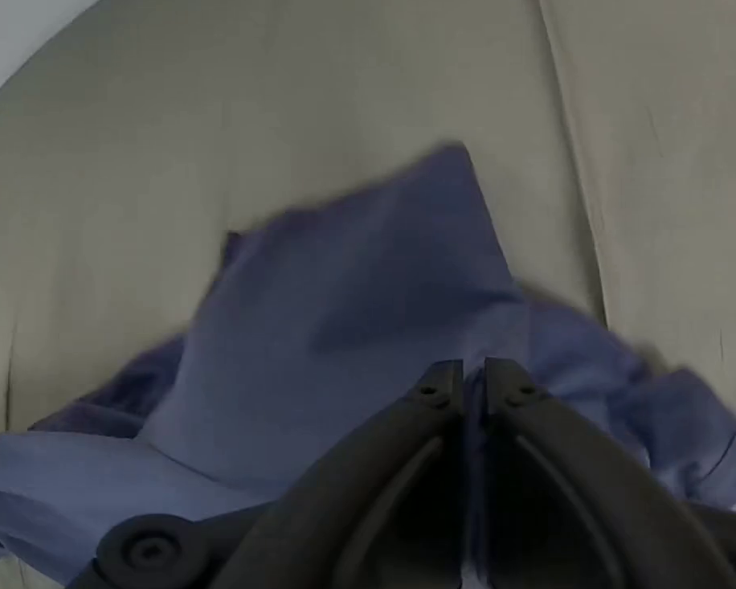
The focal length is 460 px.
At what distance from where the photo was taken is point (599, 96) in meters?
0.19

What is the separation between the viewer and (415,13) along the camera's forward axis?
0.24 meters

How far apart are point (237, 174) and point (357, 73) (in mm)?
94

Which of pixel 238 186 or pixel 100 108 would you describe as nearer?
pixel 238 186

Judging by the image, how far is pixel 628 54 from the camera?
0.18 metres

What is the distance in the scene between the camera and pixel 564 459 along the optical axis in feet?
0.23

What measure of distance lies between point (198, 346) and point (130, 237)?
10.7cm

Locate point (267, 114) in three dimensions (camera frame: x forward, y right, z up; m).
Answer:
(0.267, -0.066, 0.108)

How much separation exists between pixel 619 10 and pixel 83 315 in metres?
0.41

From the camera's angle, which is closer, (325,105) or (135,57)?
(325,105)

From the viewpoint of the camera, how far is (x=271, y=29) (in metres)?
0.29

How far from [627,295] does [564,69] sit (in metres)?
0.12

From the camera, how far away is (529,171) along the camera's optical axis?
196 millimetres

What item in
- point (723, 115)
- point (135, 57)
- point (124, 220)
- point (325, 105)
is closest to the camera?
point (723, 115)

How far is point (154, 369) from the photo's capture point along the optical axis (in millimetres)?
260

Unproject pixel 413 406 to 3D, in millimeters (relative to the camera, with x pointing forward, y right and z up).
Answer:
(95, 9, -24)

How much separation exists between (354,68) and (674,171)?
189 mm

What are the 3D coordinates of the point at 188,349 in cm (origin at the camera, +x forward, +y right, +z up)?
(24.8, -10.0, -3.4)

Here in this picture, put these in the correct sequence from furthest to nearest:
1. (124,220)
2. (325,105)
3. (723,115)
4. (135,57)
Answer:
1. (135,57)
2. (124,220)
3. (325,105)
4. (723,115)

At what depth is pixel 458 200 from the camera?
0.653 ft

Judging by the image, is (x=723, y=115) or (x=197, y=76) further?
(x=197, y=76)

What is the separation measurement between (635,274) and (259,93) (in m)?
0.25

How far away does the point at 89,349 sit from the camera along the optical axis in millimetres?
290
